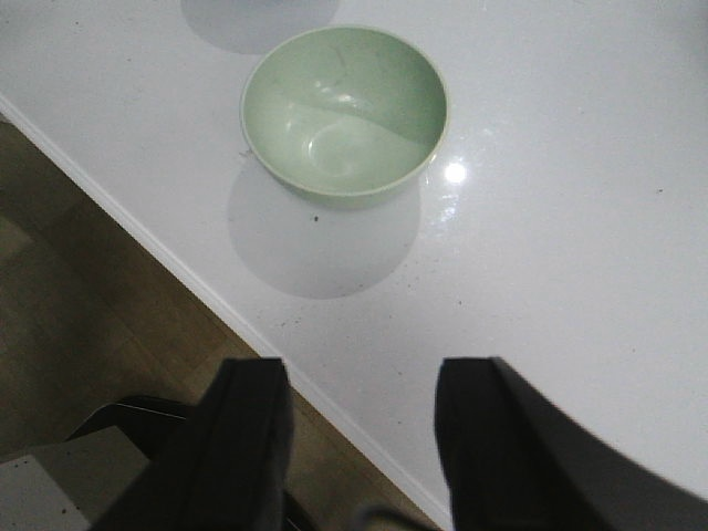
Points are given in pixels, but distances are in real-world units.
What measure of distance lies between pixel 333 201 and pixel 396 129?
95mm

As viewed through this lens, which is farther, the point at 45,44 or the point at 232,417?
the point at 45,44

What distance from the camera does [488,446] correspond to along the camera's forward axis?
0.275 ft

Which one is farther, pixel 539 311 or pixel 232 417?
pixel 539 311

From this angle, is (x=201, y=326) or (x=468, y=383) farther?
(x=201, y=326)

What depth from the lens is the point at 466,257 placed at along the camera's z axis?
37.2 cm

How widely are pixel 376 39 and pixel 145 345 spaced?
931 mm

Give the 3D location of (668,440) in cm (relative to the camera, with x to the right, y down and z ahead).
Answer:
(18.9, 11.2, 32.6)

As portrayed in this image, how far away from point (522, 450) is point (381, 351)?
266 mm

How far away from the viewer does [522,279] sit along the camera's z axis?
36.6cm

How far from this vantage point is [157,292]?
1167mm

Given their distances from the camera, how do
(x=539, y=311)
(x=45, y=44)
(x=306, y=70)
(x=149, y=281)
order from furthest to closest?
(x=149, y=281)
(x=45, y=44)
(x=306, y=70)
(x=539, y=311)

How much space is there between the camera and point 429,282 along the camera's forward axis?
1.197ft

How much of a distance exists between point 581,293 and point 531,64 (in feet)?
0.633

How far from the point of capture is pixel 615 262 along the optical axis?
14.61 inches

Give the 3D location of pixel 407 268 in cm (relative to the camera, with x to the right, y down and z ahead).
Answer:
(3.9, 1.1, 36.9)

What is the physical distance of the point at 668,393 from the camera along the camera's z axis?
33.7 cm

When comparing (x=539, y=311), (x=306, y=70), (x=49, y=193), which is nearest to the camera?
(x=539, y=311)

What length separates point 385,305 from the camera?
35.8 centimetres

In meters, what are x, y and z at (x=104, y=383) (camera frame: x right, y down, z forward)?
(-0.489, 0.260, 1.093)

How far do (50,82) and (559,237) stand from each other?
1.315 ft

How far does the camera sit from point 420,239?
37.7cm

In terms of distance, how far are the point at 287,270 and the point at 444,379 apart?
0.896 feet
